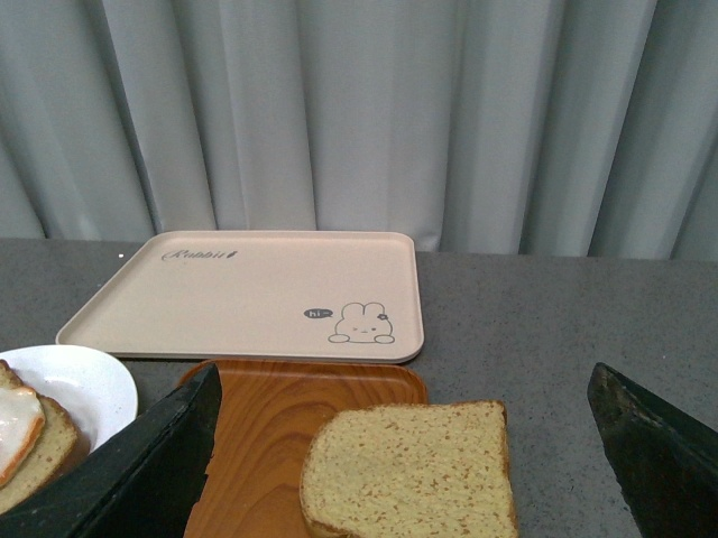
Operator: Compared with the jaws, is the plate seen at (88, 381) on the left or the right?
Robot: Relative to the end effector, the plate seen at (88, 381) falls on the left.
Operator: To aim straight at the plate seen at (88, 381), how far up or down in the tool frame should the gripper travel?
Robot: According to the wrist camera, the plate seen at (88, 381) sits relative to the claw's center line at 20.5 centimetres down.
Operator: how far ahead of the gripper tips is the plate seen at (88, 381) along its axis
Robot: Projected onto the approach axis, the distance from the fingertips to the plate seen at (88, 381) comes to 21.1 centimetres.
